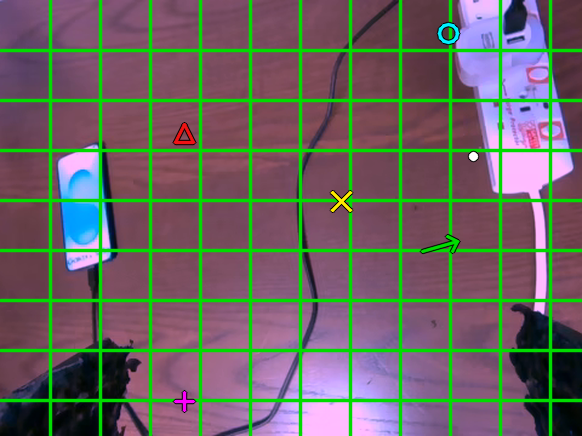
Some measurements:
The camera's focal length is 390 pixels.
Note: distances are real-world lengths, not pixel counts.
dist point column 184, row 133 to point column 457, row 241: 339 mm
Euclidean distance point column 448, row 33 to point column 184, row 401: 488 mm
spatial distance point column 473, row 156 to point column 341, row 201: 137 mm
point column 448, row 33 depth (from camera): 403 mm
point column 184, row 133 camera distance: 490 mm
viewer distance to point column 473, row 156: 377 mm
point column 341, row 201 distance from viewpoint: 414 mm
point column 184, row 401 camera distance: 439 mm
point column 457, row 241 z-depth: 370 mm
